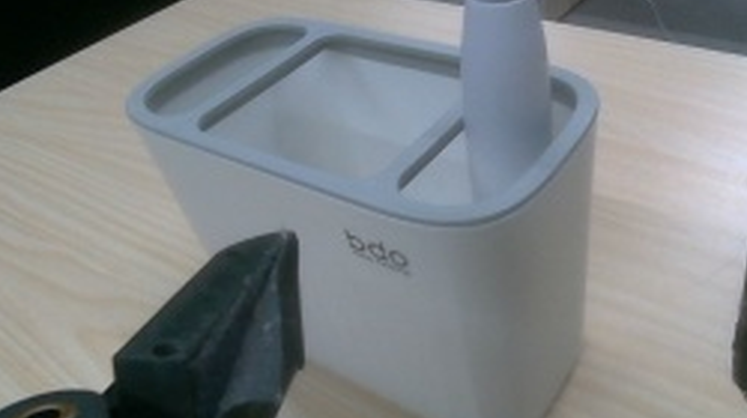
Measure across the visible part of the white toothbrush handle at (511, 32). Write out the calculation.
Physical span ≈ 1.9 cm
Edges: (465, 36), (542, 31)
Span in pixels = sqrt((542 - 465)^2 + (36 - 31)^2) = 77 px
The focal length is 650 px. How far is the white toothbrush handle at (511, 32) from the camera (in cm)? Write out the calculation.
Distance from the camera = focal length * physical span / span in pixels = 650 * 1.9 / 77 = 16.0 cm
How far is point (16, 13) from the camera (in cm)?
80.9
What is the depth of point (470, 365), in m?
0.195
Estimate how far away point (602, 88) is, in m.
0.405
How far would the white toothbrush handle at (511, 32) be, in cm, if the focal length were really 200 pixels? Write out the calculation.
Distance from the camera = focal length * physical span / span in pixels = 200 * 1.9 / 77 = 4.9 cm
